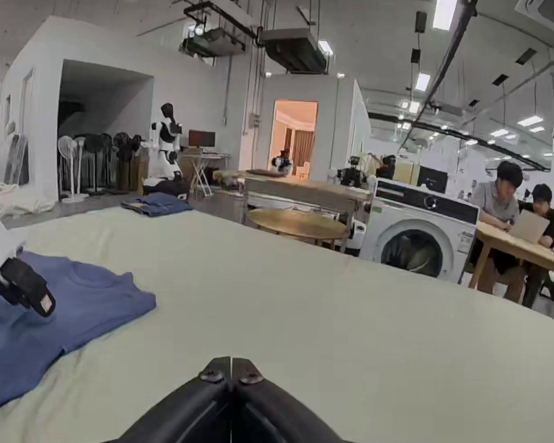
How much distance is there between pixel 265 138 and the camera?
6.540 metres

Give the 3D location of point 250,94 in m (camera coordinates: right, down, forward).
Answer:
(-0.550, -3.147, 5.948)

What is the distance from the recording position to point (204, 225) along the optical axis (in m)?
0.994

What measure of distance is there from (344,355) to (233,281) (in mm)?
303

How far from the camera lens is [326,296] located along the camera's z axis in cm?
59.5

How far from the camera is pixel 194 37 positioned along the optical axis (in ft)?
15.543

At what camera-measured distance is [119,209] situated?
3.243ft

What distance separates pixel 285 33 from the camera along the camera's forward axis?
176.72 inches

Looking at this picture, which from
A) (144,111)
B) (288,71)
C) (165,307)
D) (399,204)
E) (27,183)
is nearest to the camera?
(165,307)

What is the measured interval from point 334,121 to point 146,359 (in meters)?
6.418

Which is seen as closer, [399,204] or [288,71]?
[399,204]

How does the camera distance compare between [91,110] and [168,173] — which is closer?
[168,173]

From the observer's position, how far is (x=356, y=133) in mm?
6610

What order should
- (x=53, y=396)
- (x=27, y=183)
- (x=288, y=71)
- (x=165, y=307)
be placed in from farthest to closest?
(x=288, y=71), (x=27, y=183), (x=165, y=307), (x=53, y=396)

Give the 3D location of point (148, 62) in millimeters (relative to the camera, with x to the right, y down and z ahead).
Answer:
(-2322, -3204, 4049)

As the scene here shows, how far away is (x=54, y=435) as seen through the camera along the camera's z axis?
13.5 cm

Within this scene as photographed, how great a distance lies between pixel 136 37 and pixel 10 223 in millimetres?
3964

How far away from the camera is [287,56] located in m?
4.961

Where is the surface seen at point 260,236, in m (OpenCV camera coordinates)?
(-0.063, 0.057, 0.977)

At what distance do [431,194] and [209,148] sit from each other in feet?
17.203

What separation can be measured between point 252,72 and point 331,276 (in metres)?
6.398

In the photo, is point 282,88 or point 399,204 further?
point 282,88

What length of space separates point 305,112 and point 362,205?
5.626 meters
